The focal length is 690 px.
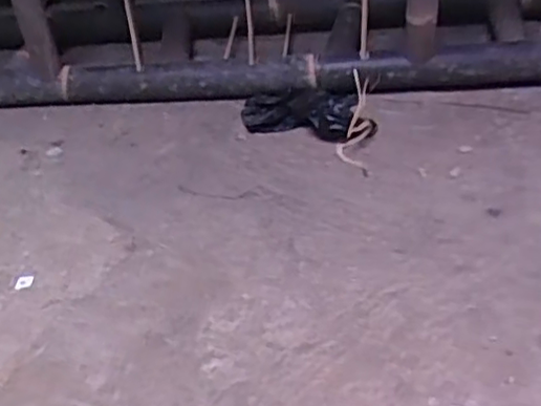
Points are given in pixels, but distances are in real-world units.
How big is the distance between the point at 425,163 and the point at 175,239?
0.431 metres

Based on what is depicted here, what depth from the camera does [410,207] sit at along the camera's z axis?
3.483 ft

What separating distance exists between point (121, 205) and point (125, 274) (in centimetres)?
17.5

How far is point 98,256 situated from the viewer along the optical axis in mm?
1038

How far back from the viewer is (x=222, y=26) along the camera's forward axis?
58.82 inches

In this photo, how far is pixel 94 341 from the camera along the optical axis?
89.2cm

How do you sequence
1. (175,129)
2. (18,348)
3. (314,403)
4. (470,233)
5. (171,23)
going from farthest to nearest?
(171,23) → (175,129) → (470,233) → (18,348) → (314,403)

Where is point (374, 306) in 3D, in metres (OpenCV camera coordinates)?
(0.136, 0.136, 0.907)

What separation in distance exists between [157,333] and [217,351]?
0.090m

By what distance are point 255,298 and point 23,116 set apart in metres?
0.668

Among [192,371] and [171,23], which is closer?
[192,371]

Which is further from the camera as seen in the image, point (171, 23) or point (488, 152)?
point (171, 23)

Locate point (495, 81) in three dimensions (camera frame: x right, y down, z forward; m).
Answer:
(0.422, -0.228, 1.318)

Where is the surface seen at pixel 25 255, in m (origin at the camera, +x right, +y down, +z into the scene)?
(-0.374, 0.080, 1.044)

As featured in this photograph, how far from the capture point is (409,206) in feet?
3.484

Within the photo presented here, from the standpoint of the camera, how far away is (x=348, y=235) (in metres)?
1.026

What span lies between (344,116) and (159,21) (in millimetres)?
526

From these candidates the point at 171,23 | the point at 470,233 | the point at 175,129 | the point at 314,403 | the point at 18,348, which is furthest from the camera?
the point at 171,23

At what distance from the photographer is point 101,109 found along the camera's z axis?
1344 mm

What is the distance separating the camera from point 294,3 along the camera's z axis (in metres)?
1.467

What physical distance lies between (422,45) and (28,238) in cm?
77.7

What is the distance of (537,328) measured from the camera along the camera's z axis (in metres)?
0.862

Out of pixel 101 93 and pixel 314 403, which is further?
pixel 101 93
